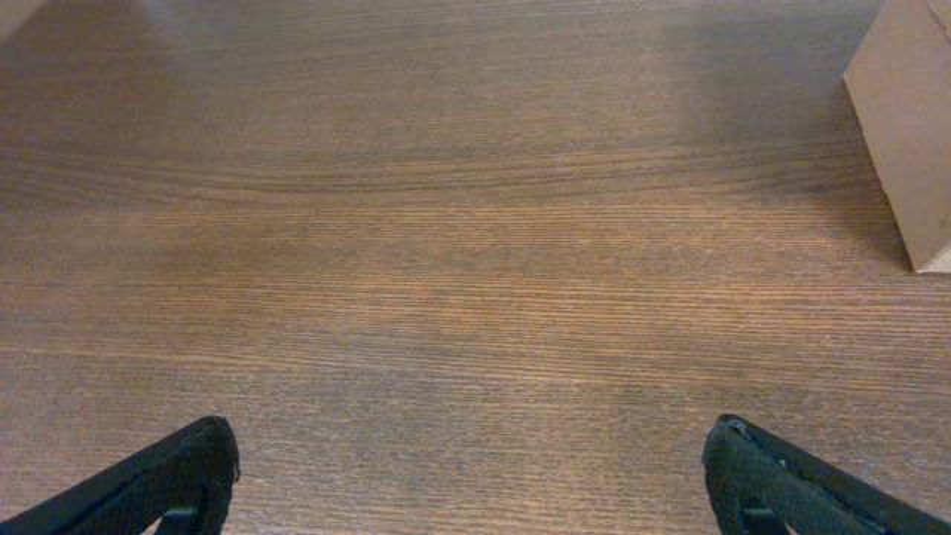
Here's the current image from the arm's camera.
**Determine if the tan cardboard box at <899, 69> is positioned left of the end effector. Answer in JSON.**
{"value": false}

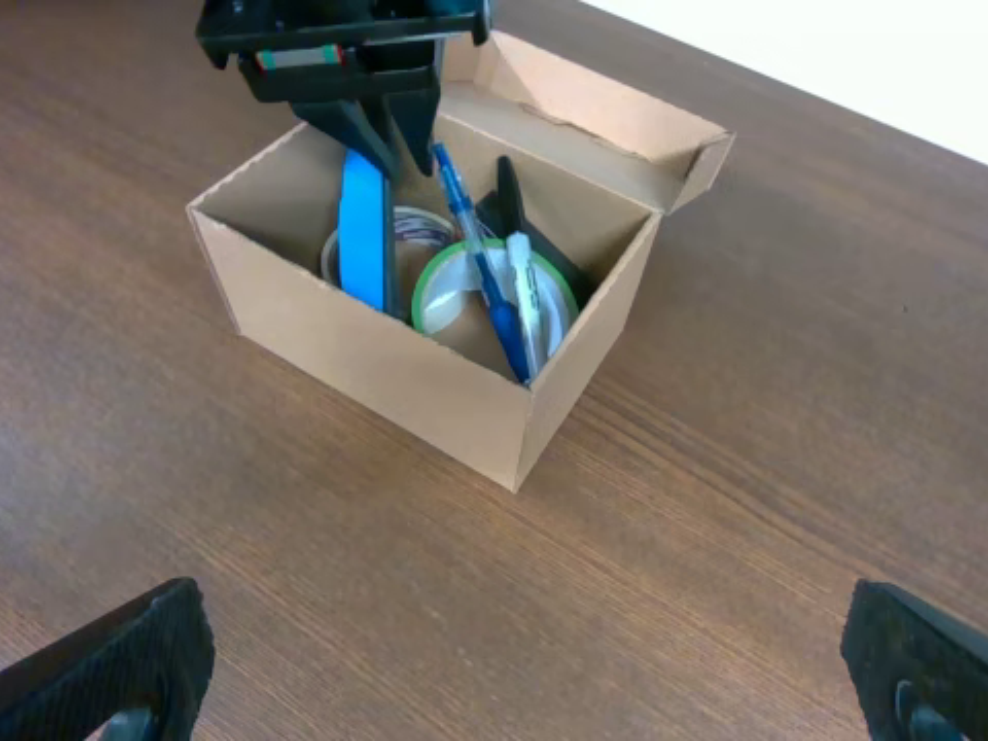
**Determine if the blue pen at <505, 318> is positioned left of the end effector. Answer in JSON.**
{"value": true}

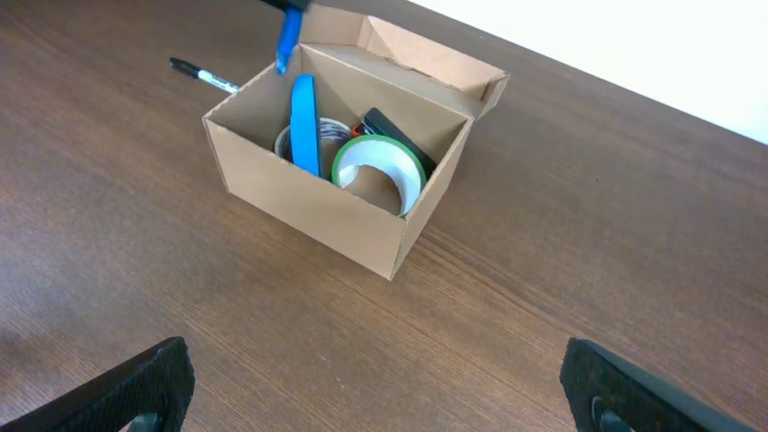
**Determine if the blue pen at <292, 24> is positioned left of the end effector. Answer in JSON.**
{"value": true}

